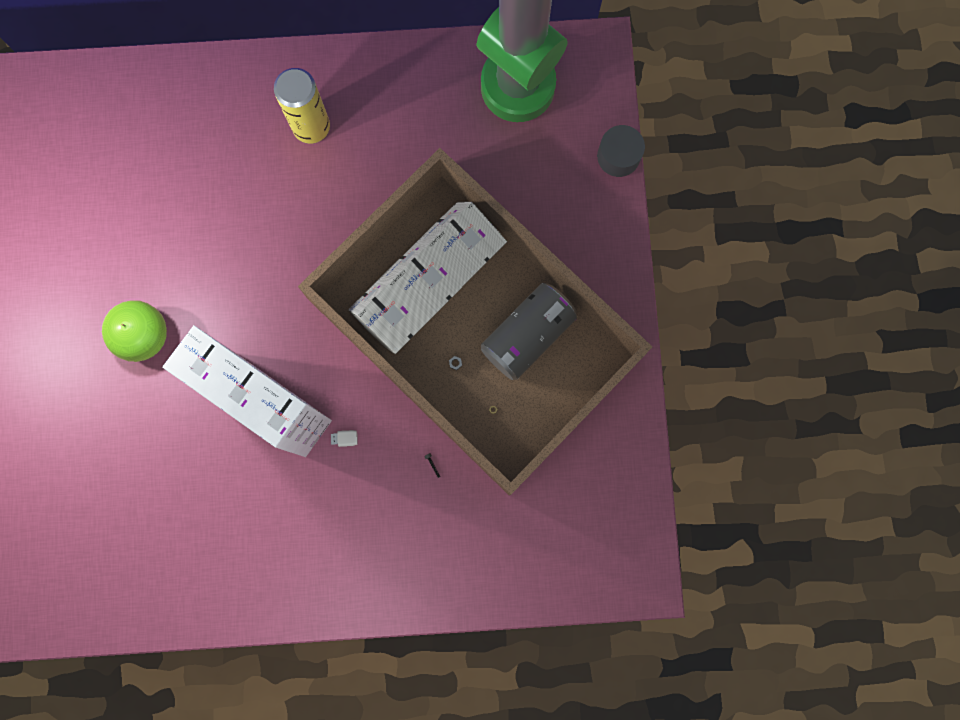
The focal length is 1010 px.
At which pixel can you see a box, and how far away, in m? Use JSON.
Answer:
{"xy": [427, 275], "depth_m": 1.282}

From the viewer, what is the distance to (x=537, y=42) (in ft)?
3.993

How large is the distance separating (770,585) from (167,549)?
118.5 centimetres

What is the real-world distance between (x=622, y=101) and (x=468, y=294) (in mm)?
351

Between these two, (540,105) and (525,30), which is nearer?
(525,30)

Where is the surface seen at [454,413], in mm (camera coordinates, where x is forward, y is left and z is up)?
(1337, 34, -71)

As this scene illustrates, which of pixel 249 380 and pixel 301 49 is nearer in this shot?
pixel 249 380

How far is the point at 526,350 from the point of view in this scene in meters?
1.289

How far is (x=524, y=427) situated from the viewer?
1335 millimetres

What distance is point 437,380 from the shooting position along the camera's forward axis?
1.344 metres

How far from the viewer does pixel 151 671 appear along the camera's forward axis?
6.338ft

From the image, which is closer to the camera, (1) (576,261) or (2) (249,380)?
(2) (249,380)

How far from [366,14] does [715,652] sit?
1.346 meters

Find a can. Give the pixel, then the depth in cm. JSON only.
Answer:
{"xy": [529, 331], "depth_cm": 128.7}

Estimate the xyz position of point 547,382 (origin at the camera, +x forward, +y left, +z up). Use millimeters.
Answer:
(1344, -90, -30)

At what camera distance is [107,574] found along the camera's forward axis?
130.8cm

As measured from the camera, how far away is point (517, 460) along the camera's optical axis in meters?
1.328

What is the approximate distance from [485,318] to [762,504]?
0.900 meters

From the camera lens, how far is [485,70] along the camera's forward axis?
1376mm
